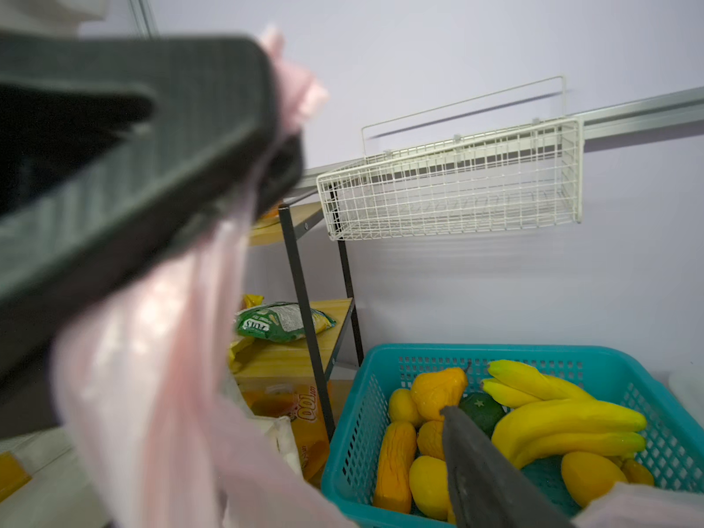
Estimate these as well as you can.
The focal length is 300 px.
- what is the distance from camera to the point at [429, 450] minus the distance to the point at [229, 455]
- 32.3 centimetres
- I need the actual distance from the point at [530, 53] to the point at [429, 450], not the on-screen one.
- 47.9 centimetres
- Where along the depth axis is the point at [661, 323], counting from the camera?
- 41.3 centimetres
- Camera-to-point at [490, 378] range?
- 43.4 centimetres
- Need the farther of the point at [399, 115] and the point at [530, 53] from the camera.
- The point at [399, 115]
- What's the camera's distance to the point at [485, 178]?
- 42.7 centimetres
